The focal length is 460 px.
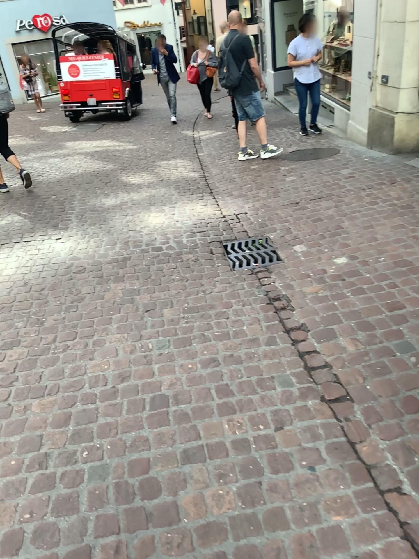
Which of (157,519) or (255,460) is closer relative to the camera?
(157,519)

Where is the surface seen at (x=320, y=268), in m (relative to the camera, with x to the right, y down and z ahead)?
(0.74, -0.03, 3.07)

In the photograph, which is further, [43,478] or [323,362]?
[323,362]

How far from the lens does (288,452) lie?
1776 millimetres

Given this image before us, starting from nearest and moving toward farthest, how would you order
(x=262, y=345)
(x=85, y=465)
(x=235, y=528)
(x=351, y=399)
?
(x=235, y=528) → (x=85, y=465) → (x=351, y=399) → (x=262, y=345)

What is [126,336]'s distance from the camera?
2.54 metres

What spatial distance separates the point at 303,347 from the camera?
2357mm

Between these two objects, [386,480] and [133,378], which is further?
[133,378]

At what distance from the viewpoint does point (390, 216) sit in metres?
3.62

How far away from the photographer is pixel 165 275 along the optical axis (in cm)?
318

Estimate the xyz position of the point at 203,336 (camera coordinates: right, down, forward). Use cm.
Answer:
(-3, 34, 250)

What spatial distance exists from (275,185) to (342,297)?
88.6 inches

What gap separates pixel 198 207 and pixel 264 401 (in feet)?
8.76

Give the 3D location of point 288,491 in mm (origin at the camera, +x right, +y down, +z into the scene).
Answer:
(280, 766, 1630)

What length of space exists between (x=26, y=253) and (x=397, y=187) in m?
3.24

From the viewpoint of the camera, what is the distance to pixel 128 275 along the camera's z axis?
3197 millimetres

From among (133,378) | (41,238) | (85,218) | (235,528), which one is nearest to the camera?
(235,528)

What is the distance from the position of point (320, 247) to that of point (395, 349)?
1264 mm

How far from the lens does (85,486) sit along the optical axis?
5.54ft

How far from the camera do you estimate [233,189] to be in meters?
4.76

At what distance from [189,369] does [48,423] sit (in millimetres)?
681

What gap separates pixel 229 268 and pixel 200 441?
156 centimetres

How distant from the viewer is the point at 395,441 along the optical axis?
69.9 inches
